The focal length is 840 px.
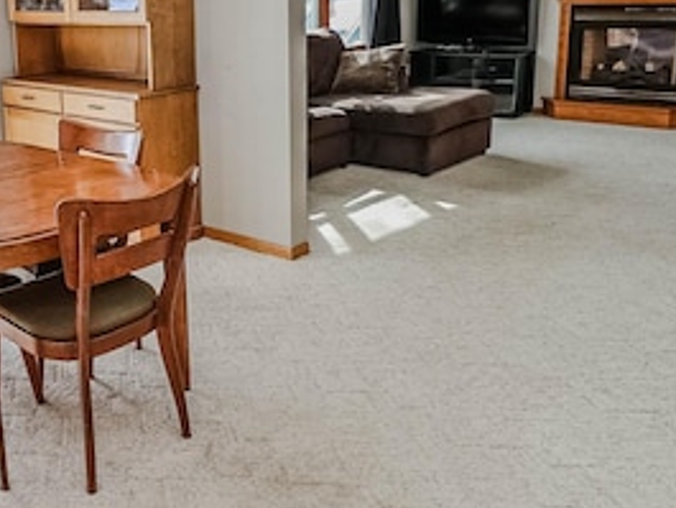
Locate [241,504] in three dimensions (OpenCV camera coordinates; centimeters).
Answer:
(-27, 67, 231)

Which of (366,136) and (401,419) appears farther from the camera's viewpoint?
(366,136)

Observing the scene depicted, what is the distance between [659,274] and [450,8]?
4.79 m

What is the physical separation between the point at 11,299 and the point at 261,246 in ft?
6.38

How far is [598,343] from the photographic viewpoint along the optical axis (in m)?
3.43

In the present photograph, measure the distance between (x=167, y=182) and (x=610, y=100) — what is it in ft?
20.0

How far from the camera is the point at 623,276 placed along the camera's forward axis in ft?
13.5

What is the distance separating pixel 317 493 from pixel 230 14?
2457mm

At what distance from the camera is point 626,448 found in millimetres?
2750

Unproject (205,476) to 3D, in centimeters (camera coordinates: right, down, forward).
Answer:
(-38, 63, 242)

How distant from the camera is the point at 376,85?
21.0ft

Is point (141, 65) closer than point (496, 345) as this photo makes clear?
No

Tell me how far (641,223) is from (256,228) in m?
2.10

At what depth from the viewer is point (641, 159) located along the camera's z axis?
646 centimetres

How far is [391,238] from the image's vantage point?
456cm

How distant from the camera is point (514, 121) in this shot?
7.94m

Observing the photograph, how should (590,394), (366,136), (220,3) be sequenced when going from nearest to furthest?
(590,394) → (220,3) → (366,136)

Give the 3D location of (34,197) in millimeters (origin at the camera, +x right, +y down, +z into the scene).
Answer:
(-919, -167, 2433)

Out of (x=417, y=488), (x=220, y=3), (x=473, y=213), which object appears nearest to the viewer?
(x=417, y=488)

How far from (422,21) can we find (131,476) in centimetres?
690

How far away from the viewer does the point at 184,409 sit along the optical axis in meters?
2.56

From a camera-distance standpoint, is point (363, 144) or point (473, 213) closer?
point (473, 213)

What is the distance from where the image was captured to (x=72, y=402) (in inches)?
109
